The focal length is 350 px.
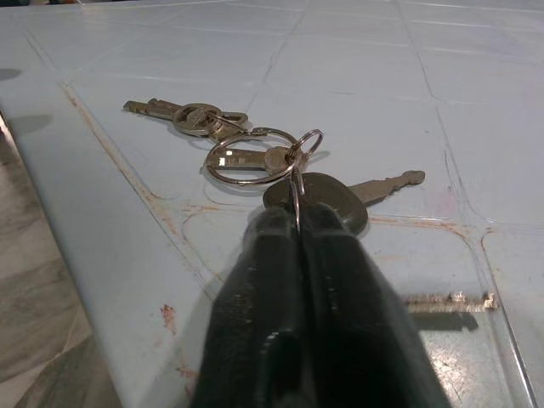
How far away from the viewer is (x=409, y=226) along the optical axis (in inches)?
4.89

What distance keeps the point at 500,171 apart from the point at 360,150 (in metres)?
0.06

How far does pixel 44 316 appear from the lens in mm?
811

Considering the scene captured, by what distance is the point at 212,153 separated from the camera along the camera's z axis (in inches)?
5.96

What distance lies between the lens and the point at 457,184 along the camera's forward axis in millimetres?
144

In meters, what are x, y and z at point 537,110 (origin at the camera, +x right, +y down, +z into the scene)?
(0.160, -0.054, 0.205)

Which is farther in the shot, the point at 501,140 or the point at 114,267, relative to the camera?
the point at 501,140

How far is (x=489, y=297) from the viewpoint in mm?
101

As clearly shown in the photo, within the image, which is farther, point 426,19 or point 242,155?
point 426,19

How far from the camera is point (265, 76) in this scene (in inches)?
8.81

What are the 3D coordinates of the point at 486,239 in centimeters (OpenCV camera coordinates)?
(7.6, 1.4, 12.1)

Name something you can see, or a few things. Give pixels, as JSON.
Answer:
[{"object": "black-headed key", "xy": [326, 197]}, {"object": "larger ring", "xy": [246, 183]}]

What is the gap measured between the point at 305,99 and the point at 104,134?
0.11m

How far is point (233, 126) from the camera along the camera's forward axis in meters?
0.17

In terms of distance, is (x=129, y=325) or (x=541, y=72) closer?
(x=129, y=325)

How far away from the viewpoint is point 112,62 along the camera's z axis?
24.1 centimetres

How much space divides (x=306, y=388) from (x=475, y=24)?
1.487ft
